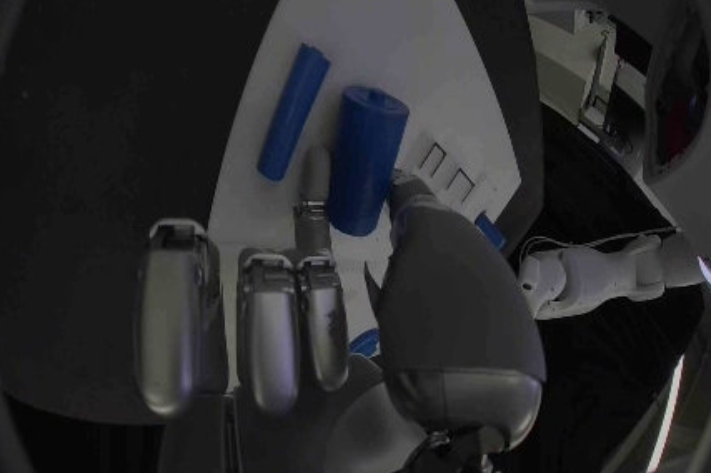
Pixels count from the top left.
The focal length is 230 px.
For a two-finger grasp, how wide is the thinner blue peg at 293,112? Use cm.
Approximately 1.3cm
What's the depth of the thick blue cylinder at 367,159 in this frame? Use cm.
Approximately 10.4cm
